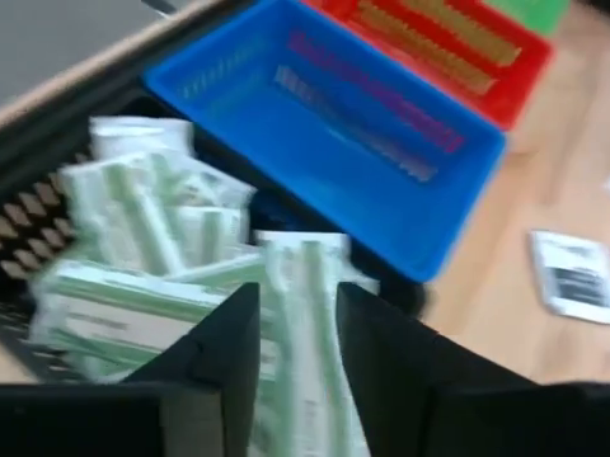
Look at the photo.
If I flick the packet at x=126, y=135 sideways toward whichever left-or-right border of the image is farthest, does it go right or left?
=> Right
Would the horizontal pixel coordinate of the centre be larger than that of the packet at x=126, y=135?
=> Yes
